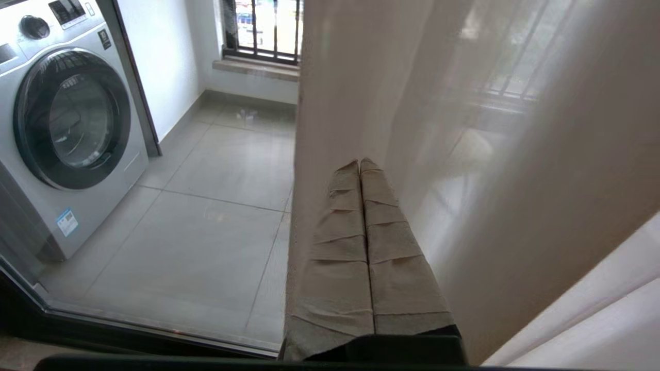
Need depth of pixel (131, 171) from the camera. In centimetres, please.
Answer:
147.7 centimetres or so.
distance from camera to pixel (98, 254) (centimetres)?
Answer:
Looks like 129.0 centimetres.
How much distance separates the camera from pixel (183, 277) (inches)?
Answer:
Pixel (183, 277) sits about 49.6 inches away.
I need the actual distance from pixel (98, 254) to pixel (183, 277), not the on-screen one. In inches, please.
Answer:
Straight line: 14.2 inches.
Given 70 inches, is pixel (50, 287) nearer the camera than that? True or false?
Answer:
true
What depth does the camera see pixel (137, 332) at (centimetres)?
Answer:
102.8 centimetres from the camera.
